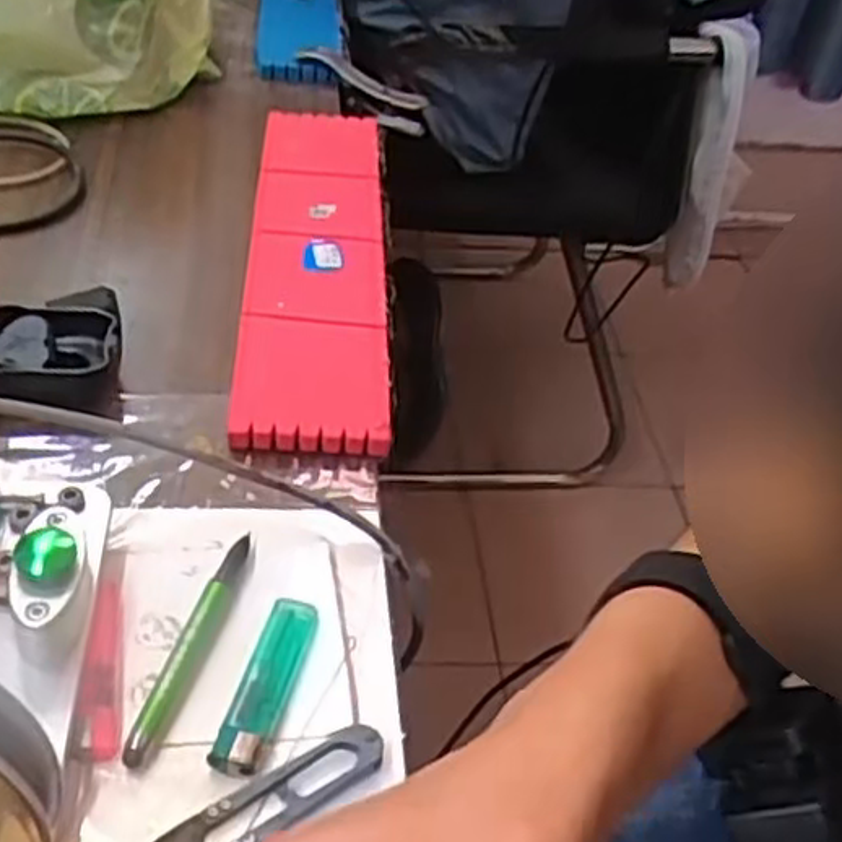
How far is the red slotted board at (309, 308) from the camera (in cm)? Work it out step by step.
Edge pixels: (326, 114), (309, 454)
Real size parallel to the image plane ≈ 20.8 cm
Size in the image = √((326 - 309)² + (454 - 114)²) = 340 px
Focal length ≈ 1040 px
Distance = focal length × real size / size in the image = 1040 × 20.8 / 340 = 63.6 cm
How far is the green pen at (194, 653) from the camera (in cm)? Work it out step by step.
Edge pixels: (249, 538), (128, 770)
Real size parallel to the image plane ≈ 10.7 cm
Size in the image = √((249 - 128)² + (770 - 538)²) = 262 px
Distance = focal length × real size / size in the image = 1040 × 10.7 / 262 = 42.5 cm
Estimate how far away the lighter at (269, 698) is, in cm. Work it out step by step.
Edge pixels: (304, 602), (229, 776)
Real size parallel to the image plane ≈ 7.5 cm
Size in the image = √((304 - 229)² + (776 - 602)²) = 189 px
Distance = focal length × real size / size in the image = 1040 × 7.5 / 189 = 41.3 cm
